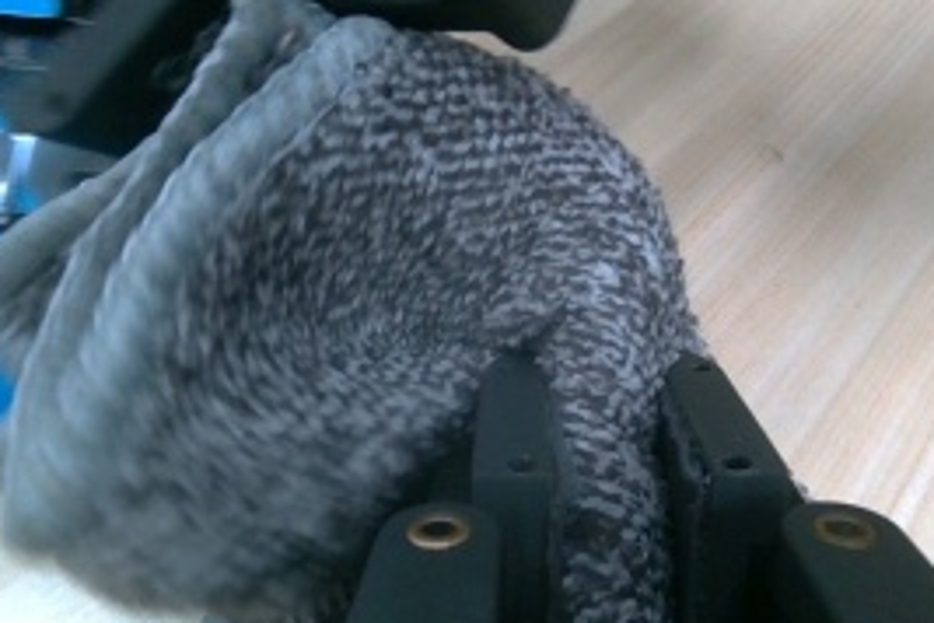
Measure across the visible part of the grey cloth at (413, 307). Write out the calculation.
Actual size ≈ 6.6 cm
Endpoints: (272, 616), (522, 69)
Size in the image = sqrt((522 - 272)^2 + (616 - 69)^2) = 601 px
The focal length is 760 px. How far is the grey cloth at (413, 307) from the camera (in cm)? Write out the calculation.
Distance from the camera = focal length * actual size / size in the image = 760 * 6.6 / 601 = 8.3 cm
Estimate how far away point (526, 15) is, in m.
0.083
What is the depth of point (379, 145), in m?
0.077
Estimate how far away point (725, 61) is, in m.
0.189
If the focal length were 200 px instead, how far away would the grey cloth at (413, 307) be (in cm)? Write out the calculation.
Distance from the camera = focal length * actual size / size in the image = 200 * 6.6 / 601 = 2.2 cm
